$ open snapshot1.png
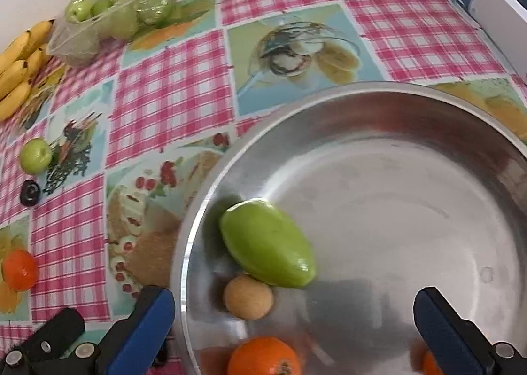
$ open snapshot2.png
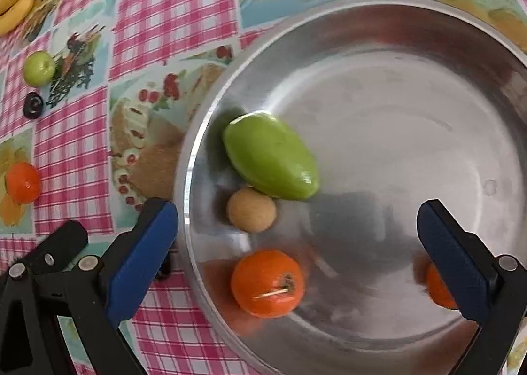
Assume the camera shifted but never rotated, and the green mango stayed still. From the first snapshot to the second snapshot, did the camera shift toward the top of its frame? no
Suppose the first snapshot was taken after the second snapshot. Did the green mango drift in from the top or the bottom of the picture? the top
